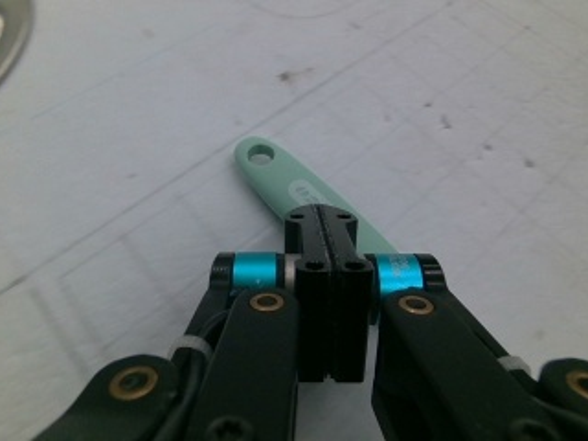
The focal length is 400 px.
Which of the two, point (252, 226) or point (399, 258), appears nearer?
point (399, 258)

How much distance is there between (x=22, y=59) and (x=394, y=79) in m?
0.138

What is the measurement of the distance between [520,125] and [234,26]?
11.4cm

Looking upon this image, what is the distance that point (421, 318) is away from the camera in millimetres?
65

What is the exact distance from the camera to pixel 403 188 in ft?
0.423

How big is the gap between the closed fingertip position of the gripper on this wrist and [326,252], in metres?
0.034

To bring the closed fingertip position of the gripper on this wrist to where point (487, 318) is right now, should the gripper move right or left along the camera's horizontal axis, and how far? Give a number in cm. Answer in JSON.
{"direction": "right", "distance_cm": 4.8}

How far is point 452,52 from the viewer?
0.525ft

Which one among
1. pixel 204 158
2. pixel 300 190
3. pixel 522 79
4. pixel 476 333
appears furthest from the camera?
pixel 522 79

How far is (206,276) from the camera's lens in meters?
0.111

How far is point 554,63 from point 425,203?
0.091 m

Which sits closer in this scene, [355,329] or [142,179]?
[355,329]

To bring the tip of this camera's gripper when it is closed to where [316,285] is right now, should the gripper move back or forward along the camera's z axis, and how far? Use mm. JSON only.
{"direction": "back", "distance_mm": 41}

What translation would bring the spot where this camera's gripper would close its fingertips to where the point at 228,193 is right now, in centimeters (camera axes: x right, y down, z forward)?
(-2.6, -1.6, 0.9)

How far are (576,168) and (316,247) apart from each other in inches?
4.31

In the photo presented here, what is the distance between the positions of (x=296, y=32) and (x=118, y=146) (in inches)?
3.29

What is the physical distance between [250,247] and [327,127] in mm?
51

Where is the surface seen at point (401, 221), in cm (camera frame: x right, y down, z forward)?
(3.3, 0.0, 12.3)

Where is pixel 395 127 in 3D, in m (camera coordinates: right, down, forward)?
(0.035, -0.032, 0.140)

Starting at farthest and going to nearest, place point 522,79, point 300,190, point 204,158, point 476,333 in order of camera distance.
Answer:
1. point 522,79
2. point 204,158
3. point 300,190
4. point 476,333

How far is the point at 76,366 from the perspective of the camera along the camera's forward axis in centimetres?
9.7

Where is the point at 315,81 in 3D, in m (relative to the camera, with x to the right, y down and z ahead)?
(0.008, -0.051, 0.147)

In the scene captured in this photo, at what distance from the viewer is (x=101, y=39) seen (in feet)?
0.492

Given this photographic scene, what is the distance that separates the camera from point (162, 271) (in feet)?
0.361

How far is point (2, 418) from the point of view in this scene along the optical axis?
9.1cm

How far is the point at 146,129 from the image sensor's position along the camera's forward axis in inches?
5.20
